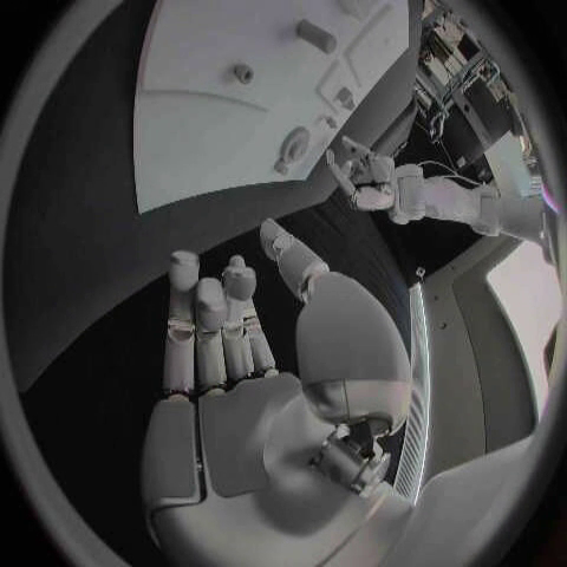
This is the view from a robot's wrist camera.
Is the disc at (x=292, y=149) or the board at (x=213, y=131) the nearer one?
the board
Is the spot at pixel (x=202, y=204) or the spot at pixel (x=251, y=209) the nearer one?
the spot at pixel (x=202, y=204)
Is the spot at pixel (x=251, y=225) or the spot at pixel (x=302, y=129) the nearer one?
the spot at pixel (x=302, y=129)
